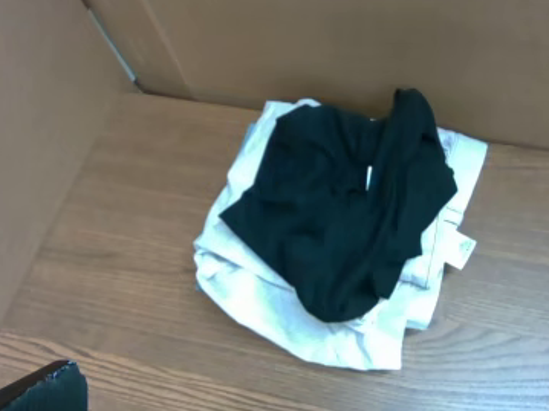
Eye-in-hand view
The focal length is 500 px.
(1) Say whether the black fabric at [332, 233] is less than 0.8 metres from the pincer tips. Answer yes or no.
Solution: yes
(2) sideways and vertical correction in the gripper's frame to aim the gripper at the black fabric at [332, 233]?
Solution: 0.006 metres to the right, 0.158 metres down
